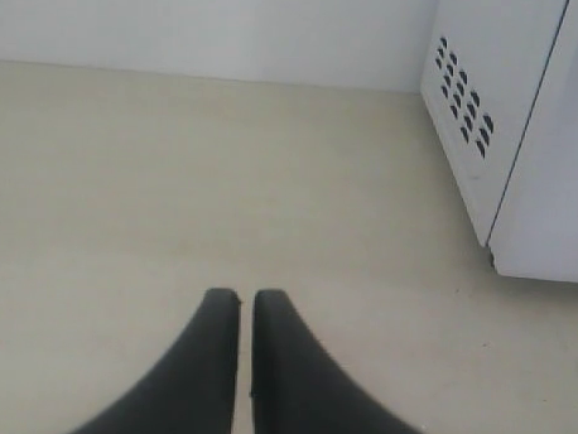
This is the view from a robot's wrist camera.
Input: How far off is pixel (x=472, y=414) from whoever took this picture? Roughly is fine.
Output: I'd estimate 34 centimeters.
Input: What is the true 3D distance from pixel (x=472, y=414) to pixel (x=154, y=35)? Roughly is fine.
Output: I'd say 48 centimeters.
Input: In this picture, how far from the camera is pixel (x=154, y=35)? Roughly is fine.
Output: Roughly 64 centimeters.
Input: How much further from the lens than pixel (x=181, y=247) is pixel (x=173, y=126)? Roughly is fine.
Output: Something like 14 centimeters.
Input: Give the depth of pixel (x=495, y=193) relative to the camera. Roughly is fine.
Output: It's roughly 42 centimeters from the lens.
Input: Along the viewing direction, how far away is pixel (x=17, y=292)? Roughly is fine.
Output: 39 centimeters, roughly.
